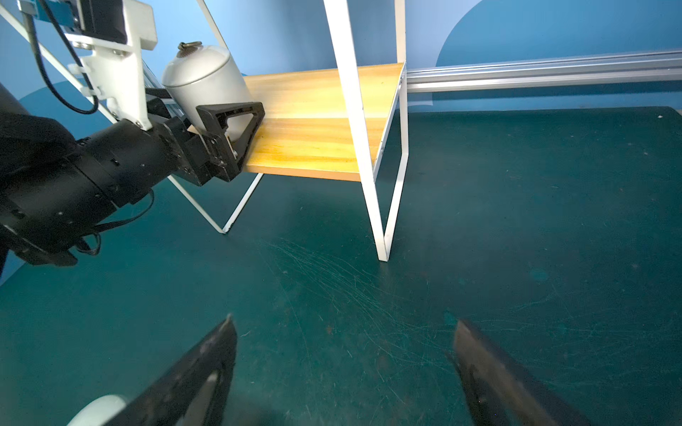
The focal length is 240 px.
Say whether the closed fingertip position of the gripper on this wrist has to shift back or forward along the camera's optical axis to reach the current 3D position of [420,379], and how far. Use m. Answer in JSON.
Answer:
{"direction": "forward", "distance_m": 0.158}

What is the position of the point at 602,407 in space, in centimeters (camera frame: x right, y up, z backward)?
(23.7, -17.5, -21.6)

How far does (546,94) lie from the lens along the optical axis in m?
0.45

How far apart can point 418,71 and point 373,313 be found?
1.393ft

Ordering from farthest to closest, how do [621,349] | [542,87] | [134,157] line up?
[542,87] > [621,349] > [134,157]

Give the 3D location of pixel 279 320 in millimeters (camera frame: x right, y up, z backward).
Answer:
(-81, -149, -320)

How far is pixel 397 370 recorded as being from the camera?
262 millimetres

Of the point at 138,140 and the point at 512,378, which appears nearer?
the point at 512,378

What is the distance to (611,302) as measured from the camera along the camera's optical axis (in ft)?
0.86

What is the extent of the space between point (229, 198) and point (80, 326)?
0.28 m

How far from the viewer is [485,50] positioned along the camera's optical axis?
0.42m

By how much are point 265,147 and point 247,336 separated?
23.1 centimetres

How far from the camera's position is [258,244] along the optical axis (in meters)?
0.41

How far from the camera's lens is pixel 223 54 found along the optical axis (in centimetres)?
25.9

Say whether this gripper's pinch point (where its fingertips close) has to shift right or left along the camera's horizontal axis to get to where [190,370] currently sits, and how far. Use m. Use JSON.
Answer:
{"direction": "left", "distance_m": 0.047}

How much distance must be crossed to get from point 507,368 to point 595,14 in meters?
0.53

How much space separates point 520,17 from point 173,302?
0.69 metres

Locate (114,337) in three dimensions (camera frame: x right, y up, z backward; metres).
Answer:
(-0.331, -0.188, -0.351)

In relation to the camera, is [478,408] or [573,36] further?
[573,36]

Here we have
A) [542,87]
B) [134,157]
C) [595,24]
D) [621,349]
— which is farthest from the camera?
[542,87]

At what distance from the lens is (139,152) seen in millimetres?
207

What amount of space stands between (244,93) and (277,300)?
256 millimetres

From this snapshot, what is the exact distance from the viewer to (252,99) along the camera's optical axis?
0.30m

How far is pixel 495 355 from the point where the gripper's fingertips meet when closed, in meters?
0.05

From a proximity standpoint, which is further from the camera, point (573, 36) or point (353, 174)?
point (573, 36)

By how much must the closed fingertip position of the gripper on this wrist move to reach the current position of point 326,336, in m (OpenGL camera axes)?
(-0.018, -0.106, -0.202)

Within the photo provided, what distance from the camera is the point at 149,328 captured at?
348 mm
